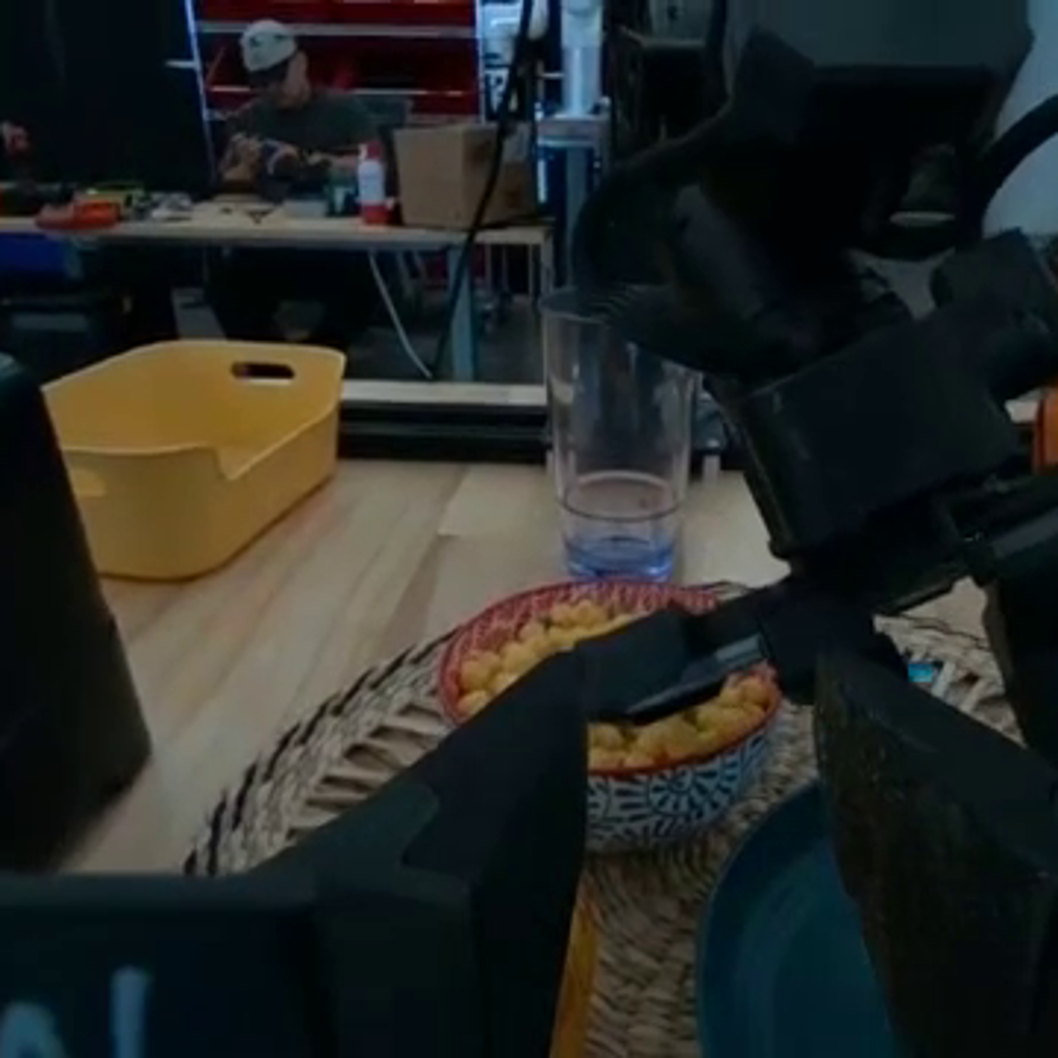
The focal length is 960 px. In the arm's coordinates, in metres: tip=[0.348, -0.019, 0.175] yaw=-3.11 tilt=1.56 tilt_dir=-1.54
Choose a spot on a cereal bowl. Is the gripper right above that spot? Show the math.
Cereal bowl: pixel (677, 777)
Spot straight below the gripper: below the picture
Gap right in the picture ≈ 0.006 m
Gap up in the picture ≈ 0.141 m
Picture right, in the arm's axes = (cos(yaw), sin(yaw)) = (cos(-3.11), sin(-3.11)) = (-1.000, -0.032)
Picture up, in the arm's axes = (-sin(yaw), cos(yaw)) = (0.032, -1.000)
Move = gap right * picture right + gap up * picture up = 0.006 * (-1.000, -0.032) + 0.141 * (0.032, -1.000) = (-0.001, -0.141) m
Goal = tip + move = (0.348, -0.019) + (-0.001, -0.141) = (0.347, -0.160) m
Length of the move = sqrt((-0.001)^2 + (-0.141)^2) = 0.141 m
Lined up (within 0.02 m)? 0.141 >= 0.02, so no
